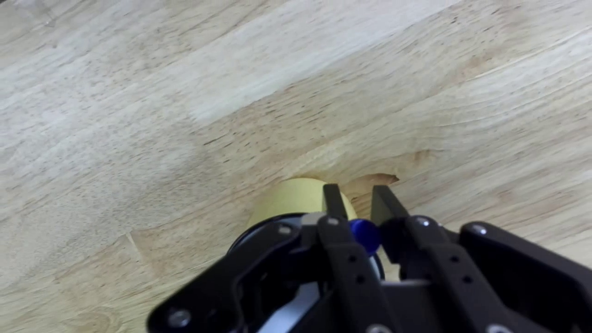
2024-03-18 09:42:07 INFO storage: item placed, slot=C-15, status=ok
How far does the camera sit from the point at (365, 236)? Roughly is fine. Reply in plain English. 6 inches, roughly.
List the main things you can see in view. wooden surface, black gripper, pale yellow object, blue-ended object
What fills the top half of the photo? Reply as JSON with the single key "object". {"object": "wooden surface"}
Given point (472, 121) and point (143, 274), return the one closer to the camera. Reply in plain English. The nearer one is point (472, 121).
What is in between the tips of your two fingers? something with a rounded blue end
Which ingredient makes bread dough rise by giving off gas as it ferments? yeast
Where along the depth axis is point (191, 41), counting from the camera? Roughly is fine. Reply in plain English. Looks like 10 inches.
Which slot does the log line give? The log line gives slot C-15.
